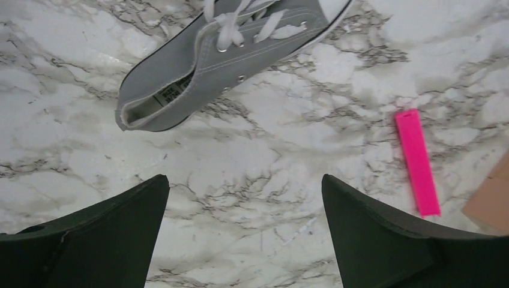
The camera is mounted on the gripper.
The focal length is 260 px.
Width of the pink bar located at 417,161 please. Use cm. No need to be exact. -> 3 cm.
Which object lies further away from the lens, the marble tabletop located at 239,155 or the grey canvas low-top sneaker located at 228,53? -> The marble tabletop.
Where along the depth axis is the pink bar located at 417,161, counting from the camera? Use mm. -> 331 mm.
